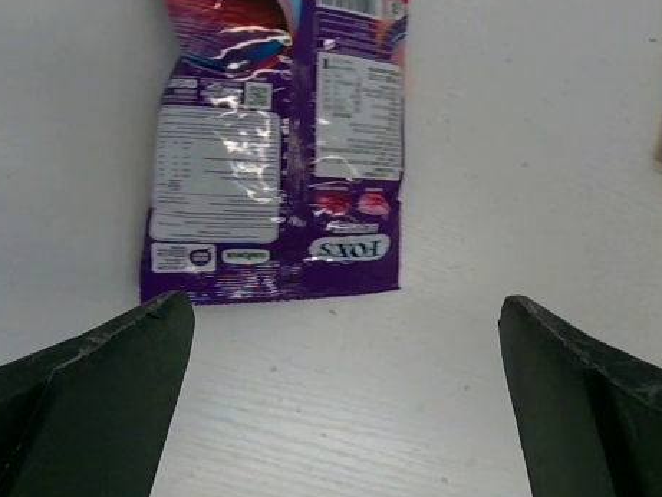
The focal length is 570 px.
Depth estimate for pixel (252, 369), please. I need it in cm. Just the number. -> 29.8
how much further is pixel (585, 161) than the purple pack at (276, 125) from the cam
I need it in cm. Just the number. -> 7.7
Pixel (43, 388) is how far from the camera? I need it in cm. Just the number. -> 8.7
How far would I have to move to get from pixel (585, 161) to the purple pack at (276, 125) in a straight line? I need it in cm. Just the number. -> 20.0
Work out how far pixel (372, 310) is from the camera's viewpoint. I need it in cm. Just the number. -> 31.3
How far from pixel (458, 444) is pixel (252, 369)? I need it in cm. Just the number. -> 13.1
